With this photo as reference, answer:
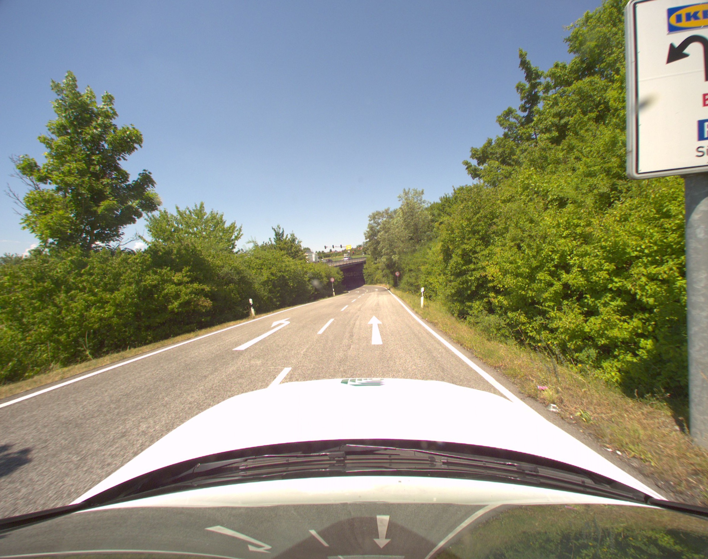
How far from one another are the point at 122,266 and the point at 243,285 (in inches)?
239

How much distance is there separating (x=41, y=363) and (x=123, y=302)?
6.24ft

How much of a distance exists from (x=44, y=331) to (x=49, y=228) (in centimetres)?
308

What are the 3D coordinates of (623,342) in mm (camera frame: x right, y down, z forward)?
(4256, 1031, 4266)

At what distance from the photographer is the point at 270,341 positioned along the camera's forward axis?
271 inches

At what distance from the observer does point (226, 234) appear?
17.6 metres

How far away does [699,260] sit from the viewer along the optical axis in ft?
11.0

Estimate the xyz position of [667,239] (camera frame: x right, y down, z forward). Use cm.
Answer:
(439, -54, 376)

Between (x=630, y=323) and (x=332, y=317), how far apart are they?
908 centimetres

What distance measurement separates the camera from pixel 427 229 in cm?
3054

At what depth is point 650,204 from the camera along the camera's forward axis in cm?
434

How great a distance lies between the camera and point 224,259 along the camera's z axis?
1316 cm

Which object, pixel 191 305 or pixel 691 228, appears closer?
pixel 691 228

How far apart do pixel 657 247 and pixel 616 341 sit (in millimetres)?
1722

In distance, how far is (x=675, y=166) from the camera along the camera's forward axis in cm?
230

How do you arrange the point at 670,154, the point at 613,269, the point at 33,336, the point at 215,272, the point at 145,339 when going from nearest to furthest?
the point at 670,154
the point at 613,269
the point at 33,336
the point at 145,339
the point at 215,272

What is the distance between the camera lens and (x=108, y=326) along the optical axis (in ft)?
24.1

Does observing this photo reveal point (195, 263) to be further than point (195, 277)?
Yes

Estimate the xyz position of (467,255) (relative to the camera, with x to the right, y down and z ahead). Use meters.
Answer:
(3.61, -0.74, 8.81)

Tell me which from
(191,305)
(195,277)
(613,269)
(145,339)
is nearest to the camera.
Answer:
(613,269)

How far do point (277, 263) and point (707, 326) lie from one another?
777 inches

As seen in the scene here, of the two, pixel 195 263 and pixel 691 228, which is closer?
pixel 691 228

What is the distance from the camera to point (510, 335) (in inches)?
262
